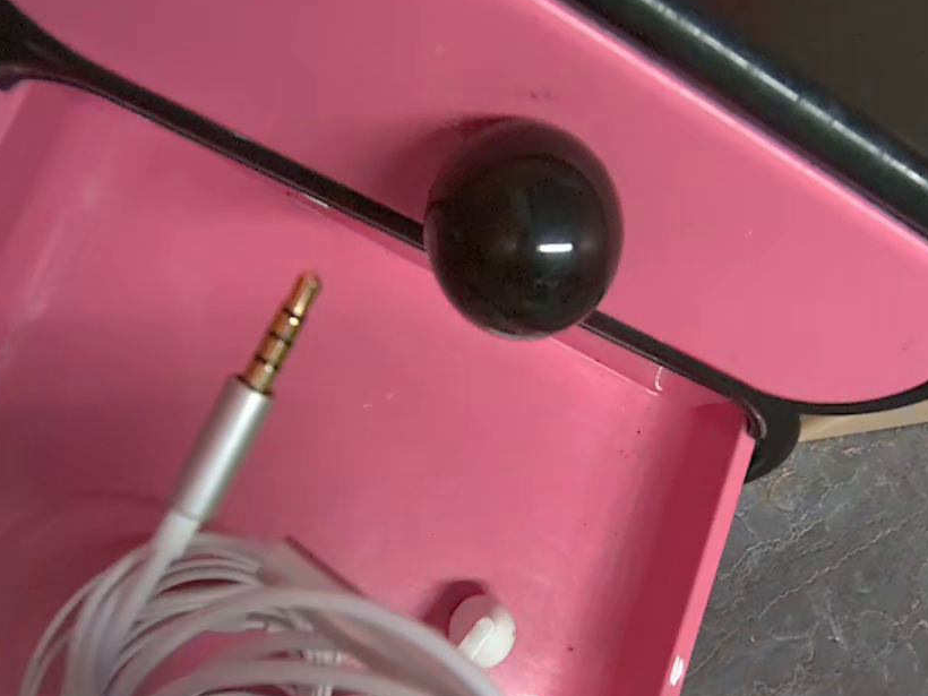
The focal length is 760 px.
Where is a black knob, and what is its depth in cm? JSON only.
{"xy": [522, 225], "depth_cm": 10.8}
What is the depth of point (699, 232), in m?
0.128
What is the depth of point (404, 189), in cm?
13.3
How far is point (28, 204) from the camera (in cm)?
15.1
